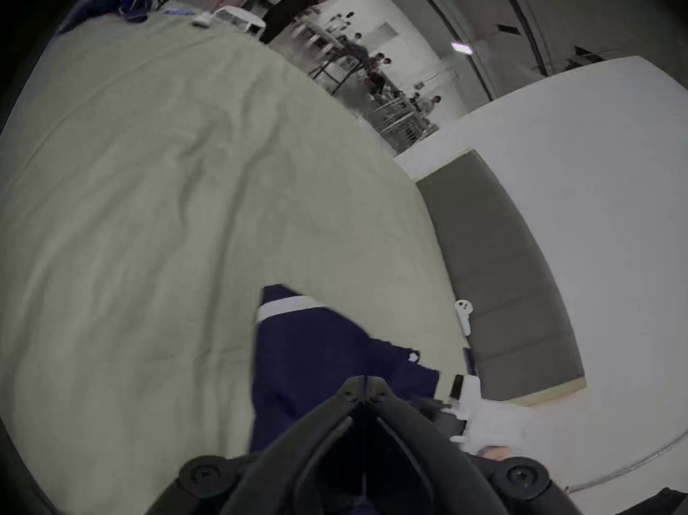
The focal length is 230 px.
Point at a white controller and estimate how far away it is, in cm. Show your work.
Position in the image: (463, 306)
Edges: (464, 299), (464, 335)
Size in the image = 335 - 299 = 36 px
Actual size: about 13.0 cm
Depth = focal length * actual size / size in the image = 230 * 13.0 / 36 = 83.1 cm
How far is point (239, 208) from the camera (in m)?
0.229
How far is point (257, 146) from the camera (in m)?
0.282
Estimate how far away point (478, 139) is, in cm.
109.9
